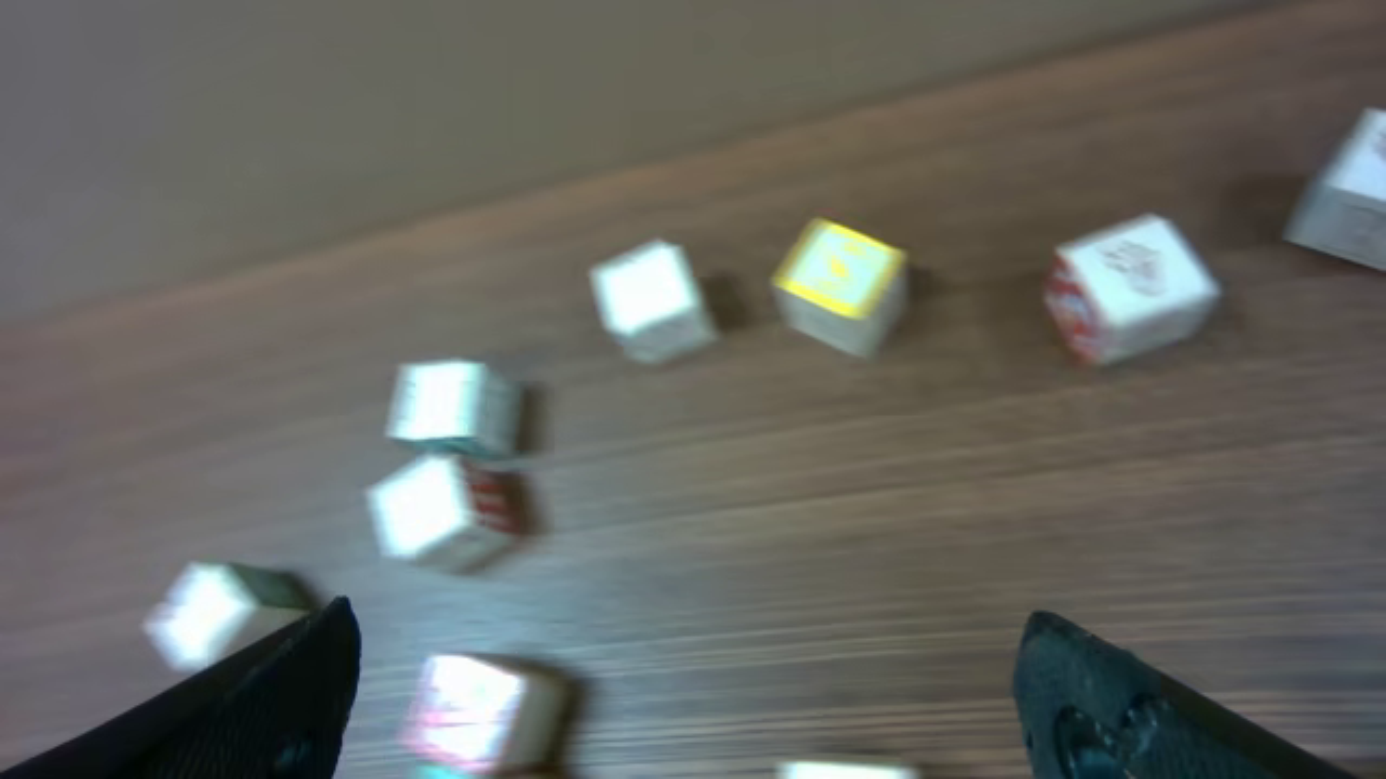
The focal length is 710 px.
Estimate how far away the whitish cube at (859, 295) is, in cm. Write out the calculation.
True span ≈ 4.4 cm
Edges: (787, 261), (899, 314)
Apparent span = √((899 - 787)² + (314 - 261)²) = 124 px
Distance from the camera = focal length · true span / apparent span = 710 · 4.4 / 124 = 25.2 cm
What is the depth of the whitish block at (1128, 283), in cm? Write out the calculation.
True span ≈ 3.8 cm
Edges: (1109, 231), (1151, 347)
Apparent span = √((1151 - 1109)² + (347 - 231)²) = 123 px
Distance from the camera = focal length · true span / apparent span = 710 · 3.8 / 123 = 21.9 cm
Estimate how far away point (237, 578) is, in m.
0.27
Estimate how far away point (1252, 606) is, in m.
0.19
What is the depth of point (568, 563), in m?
0.26
